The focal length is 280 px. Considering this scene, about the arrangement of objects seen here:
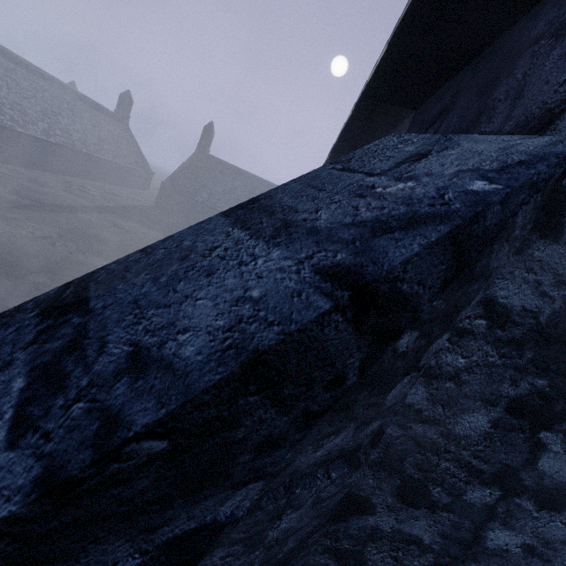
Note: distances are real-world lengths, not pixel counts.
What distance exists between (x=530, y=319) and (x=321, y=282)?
3.01 ft

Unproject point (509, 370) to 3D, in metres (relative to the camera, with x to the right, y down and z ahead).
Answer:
(0.84, 0.32, 1.04)

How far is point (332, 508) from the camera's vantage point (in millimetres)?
1159

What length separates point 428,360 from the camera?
3.40 ft

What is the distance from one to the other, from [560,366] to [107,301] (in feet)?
4.98

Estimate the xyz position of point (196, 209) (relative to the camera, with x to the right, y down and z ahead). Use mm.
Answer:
(-10940, -9369, 35906)

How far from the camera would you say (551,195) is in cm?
83

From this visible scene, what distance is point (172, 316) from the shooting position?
0.60 m

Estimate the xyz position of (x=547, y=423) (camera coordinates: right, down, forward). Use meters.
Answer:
(1.02, 0.54, 1.09)

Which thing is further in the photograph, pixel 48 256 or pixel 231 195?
pixel 231 195

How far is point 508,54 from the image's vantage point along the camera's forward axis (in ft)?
4.68

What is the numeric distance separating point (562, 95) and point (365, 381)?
1162mm

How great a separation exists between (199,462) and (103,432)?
0.65 ft

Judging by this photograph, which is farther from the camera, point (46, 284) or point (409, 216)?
point (46, 284)

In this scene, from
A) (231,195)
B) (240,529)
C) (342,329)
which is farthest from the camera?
(231,195)

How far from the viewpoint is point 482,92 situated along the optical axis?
1522 millimetres

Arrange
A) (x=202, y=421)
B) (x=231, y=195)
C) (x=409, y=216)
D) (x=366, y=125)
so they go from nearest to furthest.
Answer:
(x=202, y=421) → (x=409, y=216) → (x=366, y=125) → (x=231, y=195)

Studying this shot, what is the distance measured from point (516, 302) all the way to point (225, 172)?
139 feet

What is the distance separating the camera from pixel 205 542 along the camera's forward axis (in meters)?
0.74

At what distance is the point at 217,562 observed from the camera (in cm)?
81

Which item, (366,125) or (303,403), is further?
(366,125)

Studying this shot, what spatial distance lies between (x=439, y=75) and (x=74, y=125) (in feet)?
138

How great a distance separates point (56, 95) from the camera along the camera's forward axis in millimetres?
31109
